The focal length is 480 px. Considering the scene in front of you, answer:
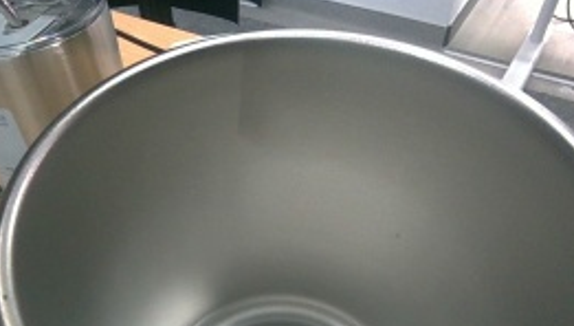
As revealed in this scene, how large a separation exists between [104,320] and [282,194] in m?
0.050

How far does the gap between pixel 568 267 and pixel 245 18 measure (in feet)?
6.513

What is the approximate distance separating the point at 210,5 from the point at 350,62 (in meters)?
1.555

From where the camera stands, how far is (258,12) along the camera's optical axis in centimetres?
199.8

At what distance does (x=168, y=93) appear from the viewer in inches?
3.64

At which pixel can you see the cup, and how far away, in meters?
[308, 245], 0.123 meters

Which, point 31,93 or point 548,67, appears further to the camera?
point 548,67

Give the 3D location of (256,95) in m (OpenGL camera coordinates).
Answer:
(-0.007, 0.014, -0.101)

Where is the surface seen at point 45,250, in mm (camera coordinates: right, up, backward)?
(-38, -14, -72)

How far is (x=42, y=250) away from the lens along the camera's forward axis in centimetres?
7.1

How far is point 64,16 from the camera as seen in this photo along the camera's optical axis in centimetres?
21.5

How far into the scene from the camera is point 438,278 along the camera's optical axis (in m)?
0.103

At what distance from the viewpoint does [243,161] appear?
0.363ft

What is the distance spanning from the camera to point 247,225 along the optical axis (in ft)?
0.392

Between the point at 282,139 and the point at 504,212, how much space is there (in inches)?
1.85

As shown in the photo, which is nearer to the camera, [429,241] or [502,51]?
[429,241]

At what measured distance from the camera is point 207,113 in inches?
3.91

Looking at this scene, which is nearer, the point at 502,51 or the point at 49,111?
the point at 49,111
